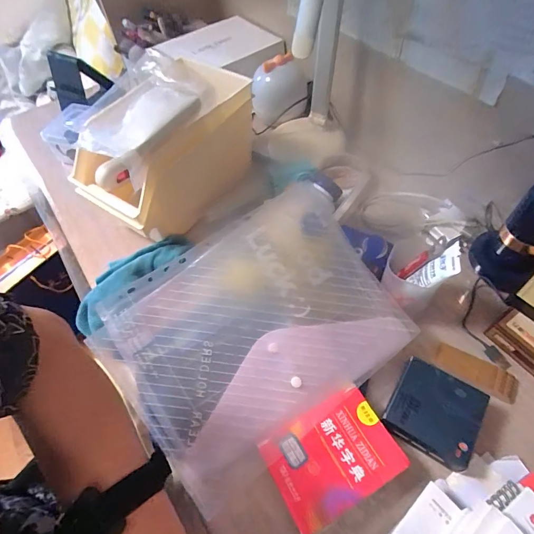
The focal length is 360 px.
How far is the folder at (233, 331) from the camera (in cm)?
43.2
